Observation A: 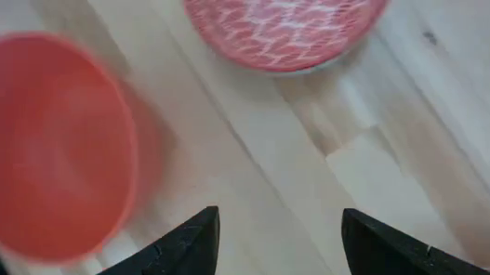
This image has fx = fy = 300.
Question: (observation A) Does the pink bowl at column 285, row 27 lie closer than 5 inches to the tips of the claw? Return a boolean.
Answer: False

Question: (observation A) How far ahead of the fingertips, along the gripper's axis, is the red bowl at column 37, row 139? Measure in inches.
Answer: 5.7 inches.

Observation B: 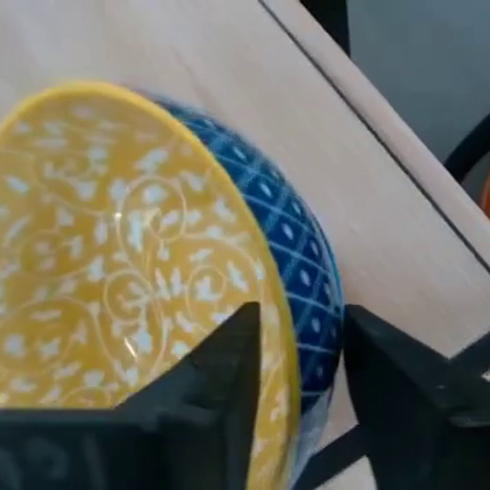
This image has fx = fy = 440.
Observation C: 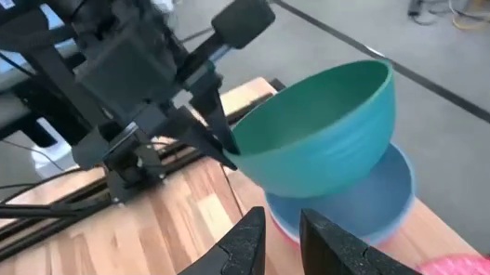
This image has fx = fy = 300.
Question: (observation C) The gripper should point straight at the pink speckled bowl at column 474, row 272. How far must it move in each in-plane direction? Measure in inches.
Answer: Right by 5.6 inches, down by 3.4 inches.

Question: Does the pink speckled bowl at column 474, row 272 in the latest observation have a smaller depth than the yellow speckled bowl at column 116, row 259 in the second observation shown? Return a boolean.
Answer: False

